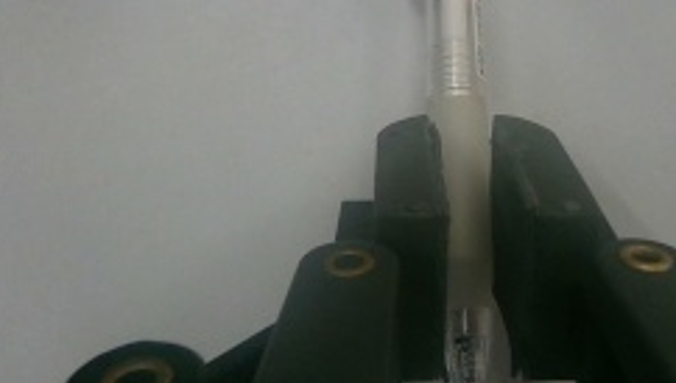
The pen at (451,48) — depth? 95 millimetres
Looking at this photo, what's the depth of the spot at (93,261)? 118 millimetres
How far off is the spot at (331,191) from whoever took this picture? 116 millimetres
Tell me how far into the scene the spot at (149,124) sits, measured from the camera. 130 millimetres
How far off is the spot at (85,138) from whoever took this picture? 131 millimetres
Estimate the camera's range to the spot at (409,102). 123 millimetres
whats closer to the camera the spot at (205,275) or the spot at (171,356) the spot at (171,356)
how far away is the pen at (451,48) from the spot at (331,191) 37 millimetres
